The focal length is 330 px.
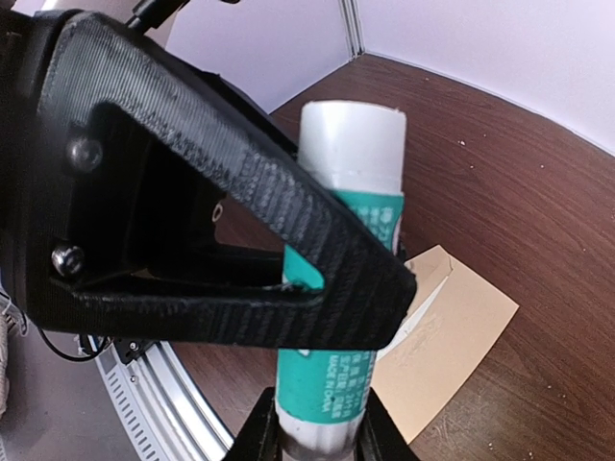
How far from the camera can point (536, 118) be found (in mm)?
479

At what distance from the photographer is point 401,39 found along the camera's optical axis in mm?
645

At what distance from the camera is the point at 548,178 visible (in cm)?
40.4

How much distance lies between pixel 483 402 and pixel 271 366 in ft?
0.782

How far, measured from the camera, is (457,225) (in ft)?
1.311

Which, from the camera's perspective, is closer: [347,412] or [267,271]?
[347,412]

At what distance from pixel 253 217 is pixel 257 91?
0.329 metres

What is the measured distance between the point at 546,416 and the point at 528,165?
1.180ft

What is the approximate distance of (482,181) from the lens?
42.9 centimetres

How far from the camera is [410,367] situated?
31.2 cm

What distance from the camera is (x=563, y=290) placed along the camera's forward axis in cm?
31.1

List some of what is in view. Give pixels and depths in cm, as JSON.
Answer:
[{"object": "tube", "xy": [327, 384], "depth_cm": 6.1}]

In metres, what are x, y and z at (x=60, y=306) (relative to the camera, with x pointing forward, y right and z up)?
(0.049, -0.049, -0.015)

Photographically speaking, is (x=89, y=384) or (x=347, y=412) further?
(x=89, y=384)

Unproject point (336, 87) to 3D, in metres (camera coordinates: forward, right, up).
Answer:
(0.646, 0.052, 0.297)

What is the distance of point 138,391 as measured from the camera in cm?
35.6

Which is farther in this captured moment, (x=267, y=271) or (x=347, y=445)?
(x=267, y=271)

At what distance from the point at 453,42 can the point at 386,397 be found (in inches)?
25.25
